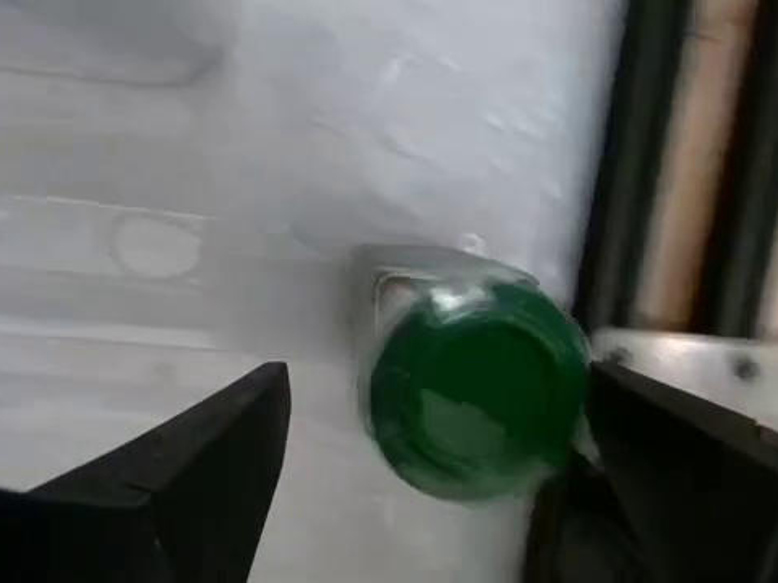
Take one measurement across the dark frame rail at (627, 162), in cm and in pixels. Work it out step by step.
Actual span ~ 2.2 cm
Edges: (600, 158), (660, 169)
Span in pixels = sqrt((660 - 600)**2 + (169 - 158)**2) = 61 px
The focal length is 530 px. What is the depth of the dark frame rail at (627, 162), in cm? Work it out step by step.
Distance = focal length * actual span / span in pixels = 530 * 2.2 / 61 = 19.1 cm
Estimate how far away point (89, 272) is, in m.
0.189
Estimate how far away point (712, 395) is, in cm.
20.7
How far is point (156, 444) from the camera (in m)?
0.070
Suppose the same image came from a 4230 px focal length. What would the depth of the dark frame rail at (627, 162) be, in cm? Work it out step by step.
Distance = focal length * actual span / span in pixels = 4230 * 2.2 / 61 = 152.6 cm
